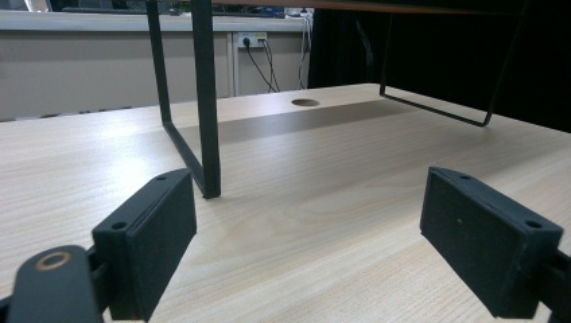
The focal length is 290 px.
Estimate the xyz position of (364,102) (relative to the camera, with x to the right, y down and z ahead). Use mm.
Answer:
(180, -132, 656)

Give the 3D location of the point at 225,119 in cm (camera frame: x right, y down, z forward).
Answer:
(-10.2, -7.4, 51.1)

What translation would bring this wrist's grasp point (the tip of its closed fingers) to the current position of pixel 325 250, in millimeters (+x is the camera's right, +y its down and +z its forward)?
(22, 64, 117)

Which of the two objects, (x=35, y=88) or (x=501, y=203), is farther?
(x=35, y=88)

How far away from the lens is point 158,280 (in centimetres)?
7.3

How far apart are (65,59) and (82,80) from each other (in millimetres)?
91

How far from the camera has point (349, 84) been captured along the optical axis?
1.38 meters

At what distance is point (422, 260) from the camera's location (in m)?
0.23

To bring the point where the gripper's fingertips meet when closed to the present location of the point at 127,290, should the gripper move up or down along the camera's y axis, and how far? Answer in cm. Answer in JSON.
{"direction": "down", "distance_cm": 2.2}

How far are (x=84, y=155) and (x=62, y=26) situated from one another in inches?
42.39

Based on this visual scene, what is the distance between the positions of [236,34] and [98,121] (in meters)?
1.07

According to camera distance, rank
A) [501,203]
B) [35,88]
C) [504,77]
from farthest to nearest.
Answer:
[35,88]
[504,77]
[501,203]

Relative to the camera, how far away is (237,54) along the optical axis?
56.62 inches

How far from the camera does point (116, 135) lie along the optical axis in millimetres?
424

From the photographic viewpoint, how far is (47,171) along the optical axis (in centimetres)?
32.4

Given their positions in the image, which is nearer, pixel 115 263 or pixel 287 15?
pixel 115 263

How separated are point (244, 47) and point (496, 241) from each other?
150.5 centimetres

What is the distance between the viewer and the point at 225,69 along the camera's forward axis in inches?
57.17

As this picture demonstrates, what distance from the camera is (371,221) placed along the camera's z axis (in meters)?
0.27

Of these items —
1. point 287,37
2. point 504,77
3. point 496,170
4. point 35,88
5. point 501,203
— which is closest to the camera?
point 501,203

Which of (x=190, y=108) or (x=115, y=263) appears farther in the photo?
(x=190, y=108)

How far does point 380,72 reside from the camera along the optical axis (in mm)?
1238

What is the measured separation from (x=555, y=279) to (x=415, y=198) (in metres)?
0.25

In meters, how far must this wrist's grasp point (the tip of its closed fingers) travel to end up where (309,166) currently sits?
0.25

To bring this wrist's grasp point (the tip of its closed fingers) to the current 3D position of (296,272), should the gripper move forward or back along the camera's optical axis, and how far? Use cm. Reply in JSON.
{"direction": "forward", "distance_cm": 9.7}

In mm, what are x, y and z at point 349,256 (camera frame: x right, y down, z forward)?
(51, 74, 226)

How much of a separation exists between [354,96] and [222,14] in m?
1.14
